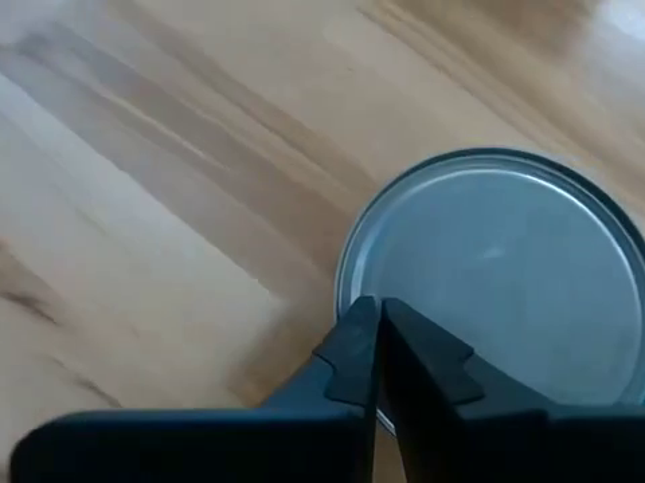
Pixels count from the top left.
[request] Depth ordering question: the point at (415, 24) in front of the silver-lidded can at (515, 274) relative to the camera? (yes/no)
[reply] no
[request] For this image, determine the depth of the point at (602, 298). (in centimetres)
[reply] The camera is 11.7 cm from the point at (602, 298).
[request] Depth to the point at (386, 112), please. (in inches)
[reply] 6.1 in or so.
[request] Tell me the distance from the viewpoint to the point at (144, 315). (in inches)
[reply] Roughly 5.5 in from the viewpoint.
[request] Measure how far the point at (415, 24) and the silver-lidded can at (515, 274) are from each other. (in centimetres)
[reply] 10.2 cm
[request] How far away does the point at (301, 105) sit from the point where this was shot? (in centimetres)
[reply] Roughly 15.5 cm from the viewpoint.
